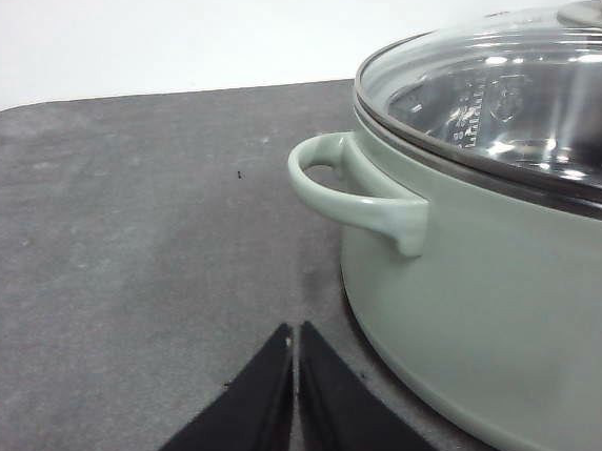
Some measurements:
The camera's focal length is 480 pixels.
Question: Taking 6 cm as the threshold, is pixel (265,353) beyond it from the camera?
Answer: yes

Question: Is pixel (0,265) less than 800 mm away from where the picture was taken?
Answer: yes

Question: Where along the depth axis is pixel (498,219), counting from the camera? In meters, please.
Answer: 0.154 m

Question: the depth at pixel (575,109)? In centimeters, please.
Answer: 32.4 cm

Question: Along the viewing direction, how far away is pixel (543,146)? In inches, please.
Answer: 13.3 in

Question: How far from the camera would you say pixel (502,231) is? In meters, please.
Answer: 0.154 m

